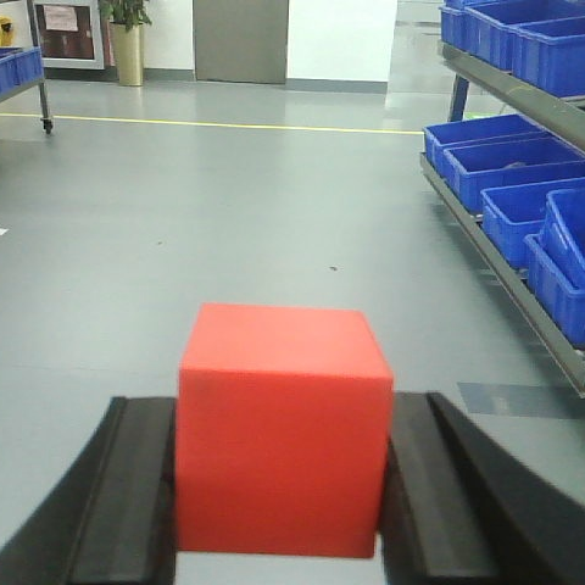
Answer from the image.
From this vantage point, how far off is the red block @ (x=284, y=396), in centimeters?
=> 10.1 cm.
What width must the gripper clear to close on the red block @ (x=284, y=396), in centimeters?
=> 3.7 cm.
